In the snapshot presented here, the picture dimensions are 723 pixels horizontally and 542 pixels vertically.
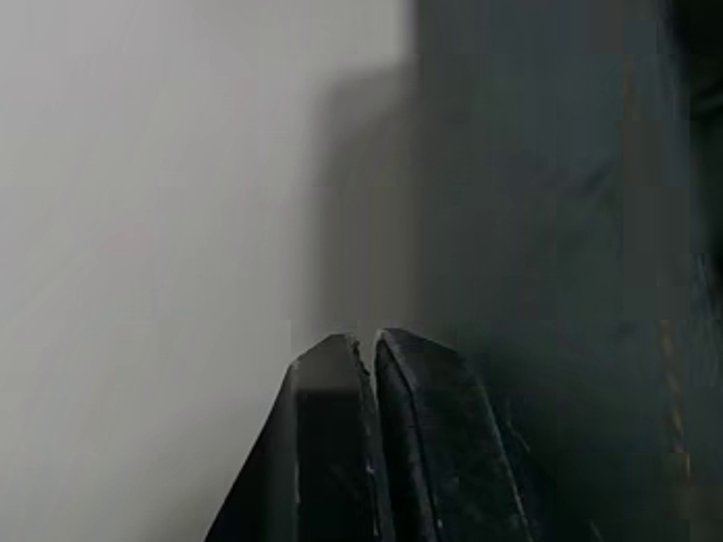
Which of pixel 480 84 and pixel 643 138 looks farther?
pixel 480 84

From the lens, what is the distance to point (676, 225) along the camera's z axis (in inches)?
3.18

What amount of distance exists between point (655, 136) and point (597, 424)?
30 millimetres

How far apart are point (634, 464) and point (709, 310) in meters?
0.02

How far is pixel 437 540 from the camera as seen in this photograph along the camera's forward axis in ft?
0.20

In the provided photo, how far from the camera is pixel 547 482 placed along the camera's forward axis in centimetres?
7.0

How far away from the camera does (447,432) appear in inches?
2.82

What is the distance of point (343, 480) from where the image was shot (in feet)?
0.22

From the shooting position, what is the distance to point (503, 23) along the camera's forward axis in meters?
0.11

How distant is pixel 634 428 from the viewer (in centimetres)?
7.7

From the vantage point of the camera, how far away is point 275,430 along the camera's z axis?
7.4 cm

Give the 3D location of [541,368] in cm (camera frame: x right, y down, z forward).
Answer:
(1.9, 1.1, 8.9)

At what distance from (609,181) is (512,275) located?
1.6cm

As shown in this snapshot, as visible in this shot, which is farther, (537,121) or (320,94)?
(320,94)

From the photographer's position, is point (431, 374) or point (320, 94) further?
point (320, 94)

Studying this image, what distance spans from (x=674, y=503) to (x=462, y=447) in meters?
0.02

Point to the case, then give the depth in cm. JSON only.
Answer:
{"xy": [559, 204], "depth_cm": 9.3}

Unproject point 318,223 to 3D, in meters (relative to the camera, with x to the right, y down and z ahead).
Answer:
(-0.009, -0.010, 0.164)
